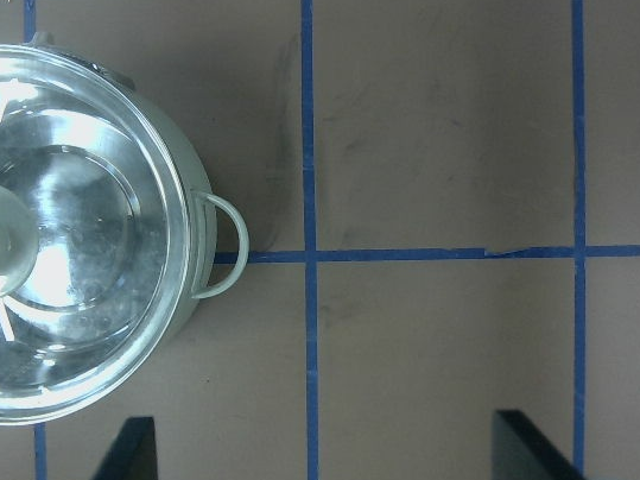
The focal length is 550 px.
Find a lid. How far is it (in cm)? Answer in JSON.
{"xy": [23, 322], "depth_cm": 41.9}
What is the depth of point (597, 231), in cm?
48.1
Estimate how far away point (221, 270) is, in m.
0.483
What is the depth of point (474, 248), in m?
0.482
